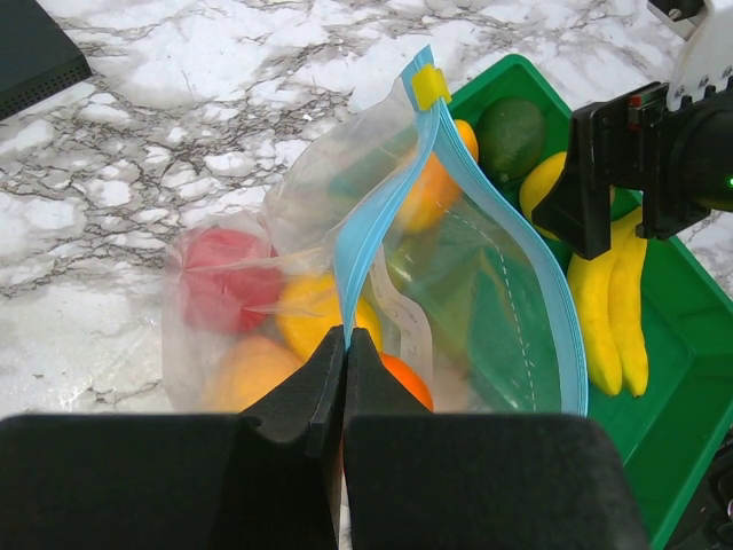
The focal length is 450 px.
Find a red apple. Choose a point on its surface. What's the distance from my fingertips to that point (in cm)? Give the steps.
Where the fingertips would meet: pixel (349, 337), depth ≈ 14.9 cm
Red apple: pixel (220, 297), depth ≈ 31.5 cm
Forward = object depth - fingertip depth = 31.5 - 14.9 = 16.6 cm
Right of the fingertips ≈ -9.9 cm
Down from the fingertips ≈ -0.7 cm
Straight-line distance = √(forward² + right² + down²) = √(16.6² + (-9.9)² + (-0.7)²) = 19.3 cm
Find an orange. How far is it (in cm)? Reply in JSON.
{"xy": [258, 363], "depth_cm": 28.2}
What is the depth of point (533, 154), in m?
0.40
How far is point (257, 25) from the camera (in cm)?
41.2
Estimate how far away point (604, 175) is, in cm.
27.7
